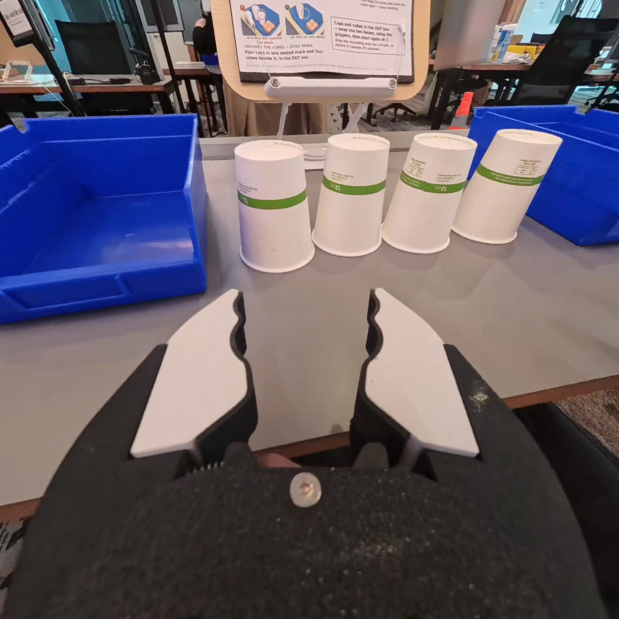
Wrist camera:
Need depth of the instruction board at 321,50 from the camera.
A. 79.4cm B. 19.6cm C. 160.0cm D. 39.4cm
D.
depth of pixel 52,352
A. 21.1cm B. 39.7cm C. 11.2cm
A.
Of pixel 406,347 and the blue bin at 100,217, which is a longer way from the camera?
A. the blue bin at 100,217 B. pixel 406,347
A.
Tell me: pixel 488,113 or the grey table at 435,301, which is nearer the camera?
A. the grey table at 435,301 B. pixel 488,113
A.
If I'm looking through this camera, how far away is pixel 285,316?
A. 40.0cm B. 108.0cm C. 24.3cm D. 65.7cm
C.
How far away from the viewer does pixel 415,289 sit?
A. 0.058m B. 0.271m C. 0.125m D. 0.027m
B.
